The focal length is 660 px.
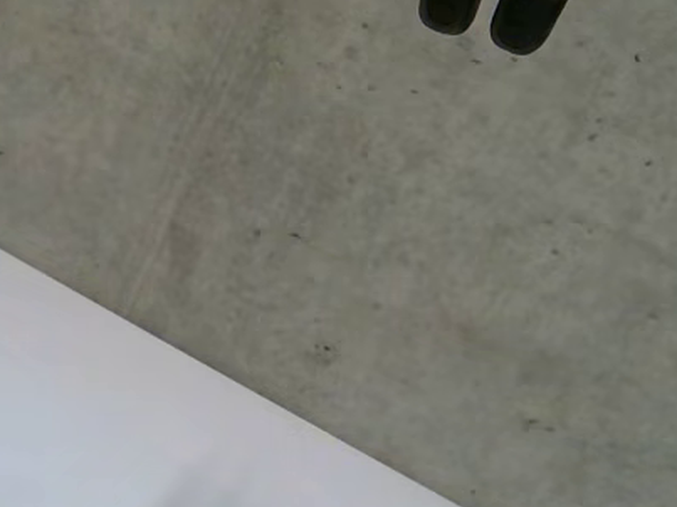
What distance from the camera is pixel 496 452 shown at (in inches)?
26.31

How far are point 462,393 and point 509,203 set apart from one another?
0.186m

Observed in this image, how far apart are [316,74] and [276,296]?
0.733 feet

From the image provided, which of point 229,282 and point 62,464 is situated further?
point 229,282

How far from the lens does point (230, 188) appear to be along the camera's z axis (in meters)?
0.659

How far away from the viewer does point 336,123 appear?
634mm

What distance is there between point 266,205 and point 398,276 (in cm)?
14.6

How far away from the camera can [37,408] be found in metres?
0.527

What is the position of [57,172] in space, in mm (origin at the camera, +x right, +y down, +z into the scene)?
(-304, -87, 684)

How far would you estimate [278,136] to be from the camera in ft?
2.111

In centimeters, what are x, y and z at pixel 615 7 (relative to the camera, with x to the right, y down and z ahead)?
(23.7, -21.2, 58.2)

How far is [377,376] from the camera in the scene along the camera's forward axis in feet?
2.206

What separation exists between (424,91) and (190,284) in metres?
0.304

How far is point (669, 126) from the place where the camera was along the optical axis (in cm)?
59.4

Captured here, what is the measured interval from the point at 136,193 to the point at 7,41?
225 mm

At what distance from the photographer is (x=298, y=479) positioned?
0.605 m

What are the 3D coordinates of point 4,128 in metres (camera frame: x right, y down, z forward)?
(-0.369, -0.137, 0.684)

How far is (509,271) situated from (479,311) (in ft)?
0.154

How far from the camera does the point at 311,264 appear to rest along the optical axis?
66.1 centimetres
